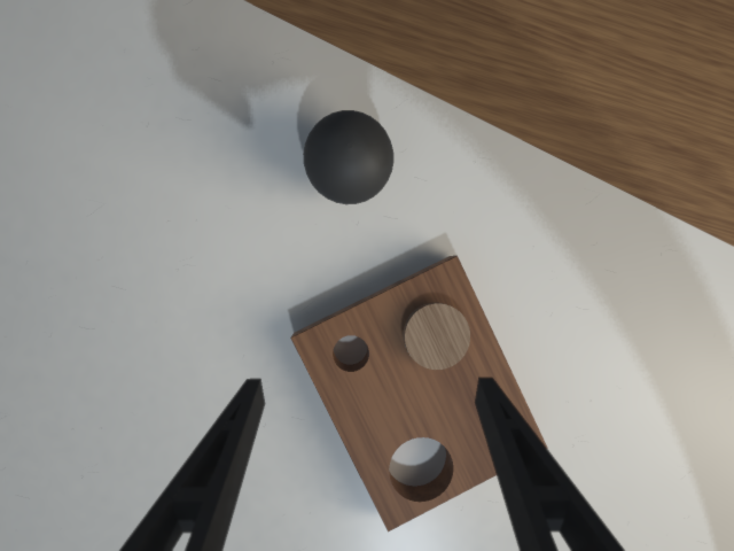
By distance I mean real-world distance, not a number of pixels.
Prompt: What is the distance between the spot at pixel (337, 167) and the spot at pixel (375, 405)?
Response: 6.1 in

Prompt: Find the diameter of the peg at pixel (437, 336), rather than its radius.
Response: 1.7 in

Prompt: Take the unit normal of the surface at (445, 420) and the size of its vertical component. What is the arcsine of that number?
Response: 90 degrees

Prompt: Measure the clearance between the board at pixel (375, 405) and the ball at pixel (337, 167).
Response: 2.3 in

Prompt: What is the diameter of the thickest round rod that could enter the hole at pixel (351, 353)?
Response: 1.0 in

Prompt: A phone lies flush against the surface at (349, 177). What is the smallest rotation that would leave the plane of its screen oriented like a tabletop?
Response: 36 degrees

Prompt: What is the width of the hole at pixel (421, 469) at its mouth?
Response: 1.7 in

